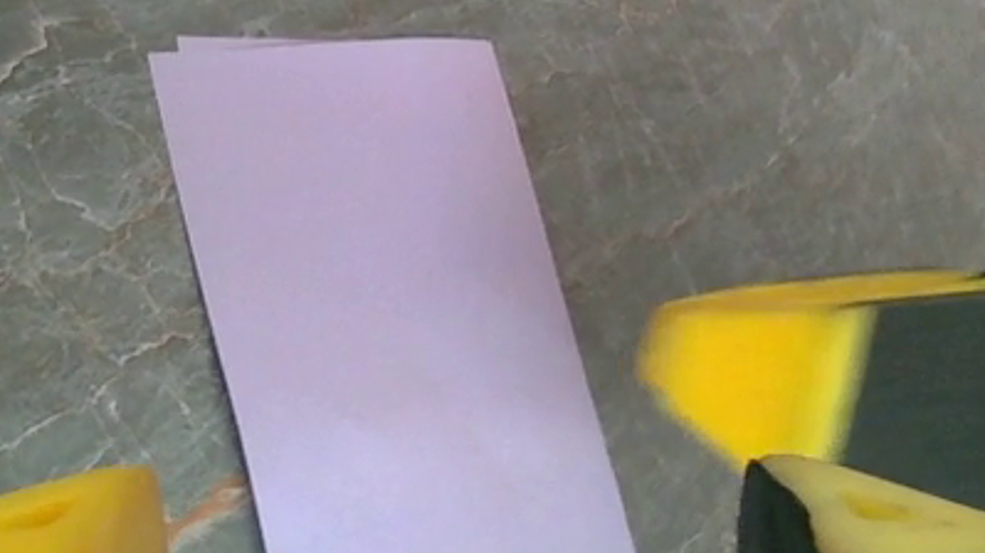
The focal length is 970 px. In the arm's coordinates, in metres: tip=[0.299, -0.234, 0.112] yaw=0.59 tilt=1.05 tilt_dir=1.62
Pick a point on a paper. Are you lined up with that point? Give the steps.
Paper: pixel (450, 549)
Going straight down, the gripper lands at: (58, 527)
Error right in the image ≈ 0.087 m
Error up in the image ≈ -0.004 m
Image right, in the arm's axes = (cos(yaw), sin(yaw)) = (cos(0.59), sin(0.59)) = (0.831, 0.556)
Image up, in the arm's axes = (-sin(yaw), cos(yaw)) = (-0.556, 0.831)
Move = error right × image right + error up × image up = 0.087 × (0.831, 0.556) + (-0.004) × (-0.556, 0.831) = (0.075, 0.045) m
Target = tip + move = (0.299, -0.234) + (0.075, 0.045) = (0.374, -0.189) m
Distance to move = √(0.075² + 0.045²) = 0.087 m
Lined up (within 0.02 m)? 0.087 ≥ 0.02, so no
